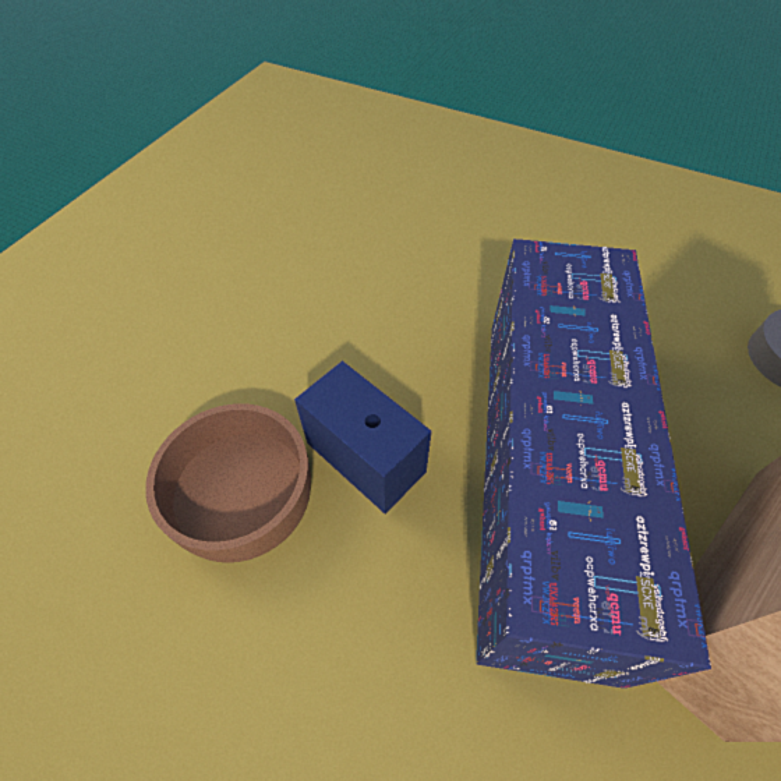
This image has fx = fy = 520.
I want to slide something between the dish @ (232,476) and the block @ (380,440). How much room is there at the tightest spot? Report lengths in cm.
0.5 cm
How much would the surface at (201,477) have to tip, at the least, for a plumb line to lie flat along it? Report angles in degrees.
90 deg
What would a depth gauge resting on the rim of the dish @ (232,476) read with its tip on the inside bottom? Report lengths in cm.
2.6 cm
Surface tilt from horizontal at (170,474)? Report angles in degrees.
85 deg
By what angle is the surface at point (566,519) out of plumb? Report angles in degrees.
90 deg
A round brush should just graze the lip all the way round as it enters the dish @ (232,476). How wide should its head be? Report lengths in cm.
7.9 cm
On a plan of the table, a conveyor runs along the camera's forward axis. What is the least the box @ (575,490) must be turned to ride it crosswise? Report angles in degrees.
82 deg
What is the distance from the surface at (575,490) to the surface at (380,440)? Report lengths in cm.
9.8 cm
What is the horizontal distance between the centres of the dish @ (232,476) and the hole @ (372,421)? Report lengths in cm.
8.2 cm
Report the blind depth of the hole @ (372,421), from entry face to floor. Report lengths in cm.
1.0 cm
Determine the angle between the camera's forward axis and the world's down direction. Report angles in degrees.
34 deg
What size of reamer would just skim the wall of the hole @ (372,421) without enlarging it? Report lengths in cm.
0.9 cm
